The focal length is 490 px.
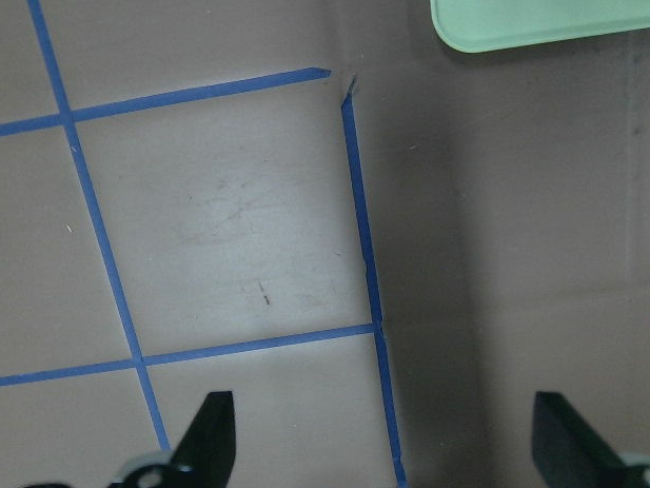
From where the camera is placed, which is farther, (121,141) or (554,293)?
(554,293)

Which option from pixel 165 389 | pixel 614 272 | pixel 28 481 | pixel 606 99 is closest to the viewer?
pixel 606 99

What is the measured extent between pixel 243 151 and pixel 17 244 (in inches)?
9.43

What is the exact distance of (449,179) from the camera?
0.449 metres

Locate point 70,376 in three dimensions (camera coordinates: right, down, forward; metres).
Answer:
(-0.266, 0.139, 0.520)

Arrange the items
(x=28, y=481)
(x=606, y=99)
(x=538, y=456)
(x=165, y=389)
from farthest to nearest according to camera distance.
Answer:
(x=28, y=481) > (x=165, y=389) > (x=606, y=99) > (x=538, y=456)

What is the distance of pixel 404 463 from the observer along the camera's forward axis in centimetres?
54.1

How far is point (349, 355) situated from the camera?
1.654 ft

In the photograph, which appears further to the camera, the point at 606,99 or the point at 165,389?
the point at 165,389

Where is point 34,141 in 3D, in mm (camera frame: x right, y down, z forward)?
(-262, -92, 450)

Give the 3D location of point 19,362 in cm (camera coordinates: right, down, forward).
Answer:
(-31.7, 12.2, 51.7)

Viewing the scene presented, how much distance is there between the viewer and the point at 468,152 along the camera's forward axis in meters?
0.442

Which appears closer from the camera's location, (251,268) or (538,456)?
(538,456)

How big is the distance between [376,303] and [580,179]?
0.221 metres

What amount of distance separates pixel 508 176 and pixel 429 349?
188mm

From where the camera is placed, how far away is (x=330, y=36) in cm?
41.7

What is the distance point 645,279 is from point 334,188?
0.315m

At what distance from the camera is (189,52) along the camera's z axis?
42.4 cm

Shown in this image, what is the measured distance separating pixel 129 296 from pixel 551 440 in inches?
17.62

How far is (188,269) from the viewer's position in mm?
481

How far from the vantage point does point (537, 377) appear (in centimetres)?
50.5

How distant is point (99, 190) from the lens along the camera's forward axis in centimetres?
46.2

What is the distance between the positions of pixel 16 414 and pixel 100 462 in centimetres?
10.3
